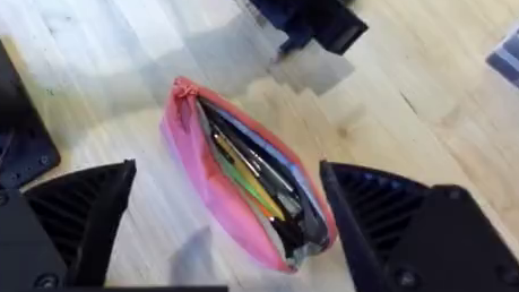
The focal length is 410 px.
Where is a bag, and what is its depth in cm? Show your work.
Position in the image: (269, 208)
Edges: (178, 77), (305, 256)
Apparent size = √((305 - 178)² + (256 - 77)²) = 219 px
Actual size ≈ 21.8 cm
Distance from the camera = focal length × actual size / apparent size = 410 × 21.8 / 219 = 40.8 cm
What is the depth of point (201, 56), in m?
0.51
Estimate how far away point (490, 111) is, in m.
0.47
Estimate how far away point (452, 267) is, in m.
0.11
